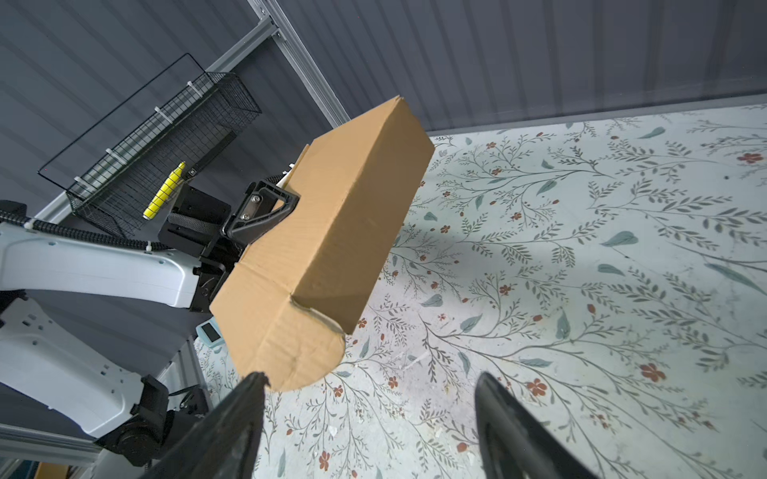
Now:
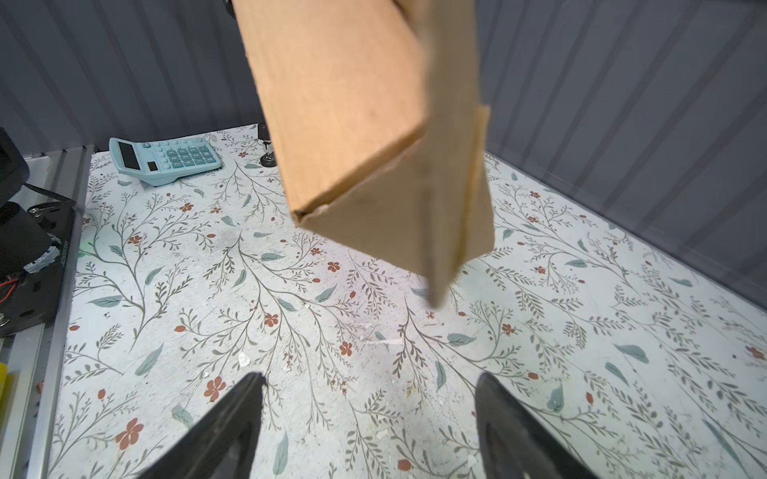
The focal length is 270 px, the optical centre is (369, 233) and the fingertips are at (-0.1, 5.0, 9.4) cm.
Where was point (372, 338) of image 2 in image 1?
[407, 363]
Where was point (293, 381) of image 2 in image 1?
[368, 427]
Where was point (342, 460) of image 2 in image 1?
[419, 466]
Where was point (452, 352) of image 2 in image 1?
[467, 337]
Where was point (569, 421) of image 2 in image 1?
[579, 339]
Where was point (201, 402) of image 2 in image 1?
[320, 474]
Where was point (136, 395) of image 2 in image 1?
out of view
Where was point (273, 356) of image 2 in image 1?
[349, 417]
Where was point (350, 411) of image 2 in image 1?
[411, 427]
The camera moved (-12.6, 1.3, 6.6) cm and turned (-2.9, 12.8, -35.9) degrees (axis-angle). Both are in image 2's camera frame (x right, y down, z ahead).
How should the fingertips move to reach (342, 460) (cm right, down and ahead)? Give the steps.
Same point in image 1: (419, 466)
Lens distortion: small, but non-square pixels can throw off triangulation
Depth ≈ 21.5 cm
Right of the camera ≈ -2.1 cm
Down from the camera ≈ 17.0 cm
From the fingertips = (right, down, depth) − fingertips = (-2.1, 17.0, 21.5) − (-0.1, 5.0, 9.4) = (-2.0, 12.0, 12.1) cm
Between the fingers? no
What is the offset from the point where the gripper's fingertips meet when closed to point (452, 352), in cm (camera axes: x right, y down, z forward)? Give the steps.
Same point in image 1: (467, 337)
Lens distortion: small
Corrected for the turn = (467, 337) rotated by (2.9, -12.8, 35.9) degrees = (335, 338)
Disparity in x = 335 − 452 = -117 px
Pixels from centre = 335 − 369 = -34 px
Depth = (focal length × move right − pixels from centre × move ahead) / disparity = (270 × (-12.6) − (-34) × 6.6) / (-117) = (-3402 − (-224.4)) / (-117) = -3177.6 / (-117) = 27.2 cm
Right of the camera ≈ 8.4 cm
Down from the camera ≈ 11.3 cm
From the fingertips = (right, down, depth) − fingertips = (8.4, 11.3, 27.2) − (-0.1, 5.0, 9.4) = (8.5, 6.3, 17.8) cm
Between the fingers? no
